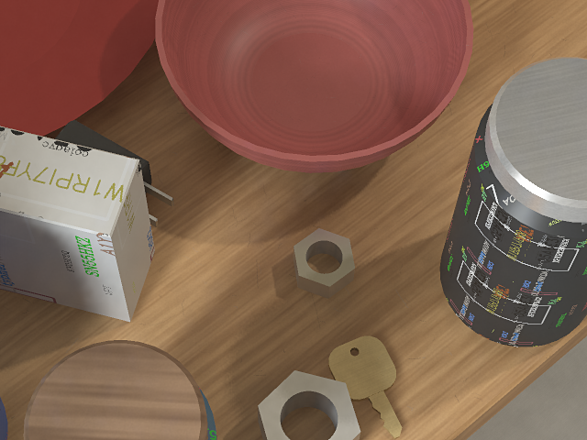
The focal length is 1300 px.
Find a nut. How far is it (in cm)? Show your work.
Position in the image: (328, 247)
Edge pixels: (318, 228), (329, 297)
Apparent size = √((329 − 318)² + (297 − 228)²) = 70 px
True size ≈ 3.2 cm
Depth = focal length × true size / apparent size = 1300 × 3.2 / 70 = 59.4 cm
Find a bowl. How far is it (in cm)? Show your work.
Position in the image: (315, 74)
Edge pixels: (171, 86), (459, 86)
Apparent size = 459 − 171 = 288 px
True size ≈ 12.9 cm
Depth = focal length × true size / apparent size = 1300 × 12.9 / 288 = 58.2 cm
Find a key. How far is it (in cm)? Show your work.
Position in the image: (367, 376)
Edge pixels: (351, 400), (396, 378)
Apparent size = √((396 − 351)² + (400 − 378)²) = 50 px
True size ≈ 2.2 cm
Depth = focal length × true size / apparent size = 1300 × 2.2 / 50 = 57.2 cm
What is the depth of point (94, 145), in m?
0.59
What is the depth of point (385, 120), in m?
0.62
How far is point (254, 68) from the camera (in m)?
0.64
